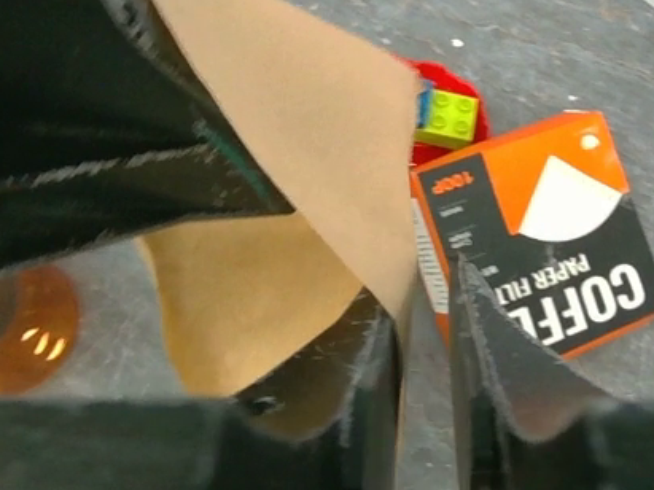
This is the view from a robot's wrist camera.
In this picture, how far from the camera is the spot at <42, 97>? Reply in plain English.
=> From the viewpoint of this photo, the spot at <42, 97> is 11.8cm away.
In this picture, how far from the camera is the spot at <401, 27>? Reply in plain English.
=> From the viewpoint of this photo, the spot at <401, 27> is 51.3cm away.
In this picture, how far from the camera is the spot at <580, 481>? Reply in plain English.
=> From the viewpoint of this photo, the spot at <580, 481> is 3.6cm away.
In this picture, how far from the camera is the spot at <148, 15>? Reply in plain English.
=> From the viewpoint of this photo, the spot at <148, 15> is 10.5cm away.
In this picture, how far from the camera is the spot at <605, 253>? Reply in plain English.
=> From the viewpoint of this photo, the spot at <605, 253> is 40.2cm away.
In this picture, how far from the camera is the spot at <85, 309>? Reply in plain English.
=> From the viewpoint of this photo, the spot at <85, 309> is 44.7cm away.
